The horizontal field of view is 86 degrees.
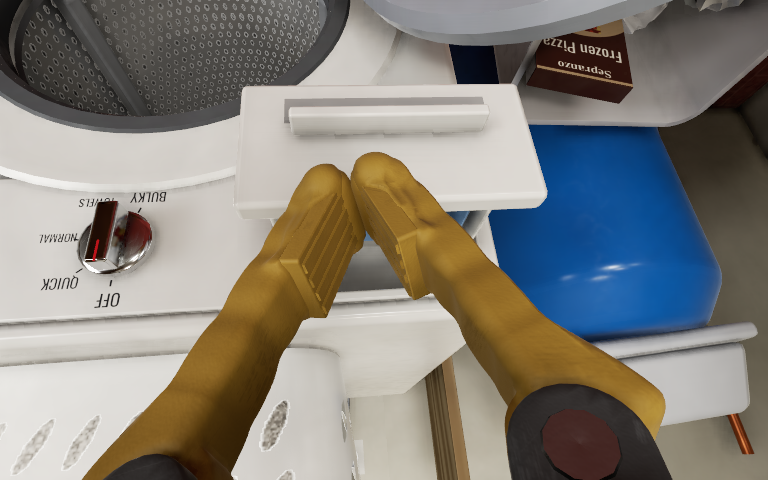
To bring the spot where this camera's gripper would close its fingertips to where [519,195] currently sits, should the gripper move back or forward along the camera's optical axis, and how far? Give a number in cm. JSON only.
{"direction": "forward", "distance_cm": 11.3}

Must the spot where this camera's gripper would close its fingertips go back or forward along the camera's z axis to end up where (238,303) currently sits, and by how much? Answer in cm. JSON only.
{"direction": "back", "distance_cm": 4.1}

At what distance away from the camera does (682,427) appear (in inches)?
44.91

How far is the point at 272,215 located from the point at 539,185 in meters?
0.160

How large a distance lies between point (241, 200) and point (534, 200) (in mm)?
172

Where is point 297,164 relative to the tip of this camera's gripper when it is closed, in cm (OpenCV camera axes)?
(-4.3, -3.0, 11.0)

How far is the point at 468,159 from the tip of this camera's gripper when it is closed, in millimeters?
139

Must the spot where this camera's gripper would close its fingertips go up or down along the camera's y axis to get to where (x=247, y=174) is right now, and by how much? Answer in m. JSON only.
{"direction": "up", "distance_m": 0.023}

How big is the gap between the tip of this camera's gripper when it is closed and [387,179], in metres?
0.022

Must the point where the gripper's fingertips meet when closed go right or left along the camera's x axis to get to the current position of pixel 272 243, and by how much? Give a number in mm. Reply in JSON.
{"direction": "left", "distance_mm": 21}

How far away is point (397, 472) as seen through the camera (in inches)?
41.12

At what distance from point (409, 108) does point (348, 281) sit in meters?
0.275

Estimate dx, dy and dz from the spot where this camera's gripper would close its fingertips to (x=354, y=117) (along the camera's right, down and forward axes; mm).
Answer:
(-9, -57, 108)

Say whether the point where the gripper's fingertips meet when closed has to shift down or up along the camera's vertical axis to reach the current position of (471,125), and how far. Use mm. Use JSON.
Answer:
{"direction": "up", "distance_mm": 56}

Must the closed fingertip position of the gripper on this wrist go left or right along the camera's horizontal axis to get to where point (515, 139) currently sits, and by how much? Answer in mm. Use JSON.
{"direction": "right", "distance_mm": 92}

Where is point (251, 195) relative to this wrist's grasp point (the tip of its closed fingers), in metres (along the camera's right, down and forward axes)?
(-0.066, -0.010, 0.099)

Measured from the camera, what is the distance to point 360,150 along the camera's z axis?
25.2 centimetres

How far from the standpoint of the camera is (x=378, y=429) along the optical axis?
108.3cm

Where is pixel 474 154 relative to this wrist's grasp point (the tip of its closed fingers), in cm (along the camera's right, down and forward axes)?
(6.4, -3.8, 12.3)

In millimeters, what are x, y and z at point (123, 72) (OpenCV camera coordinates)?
(-469, -302, 748)
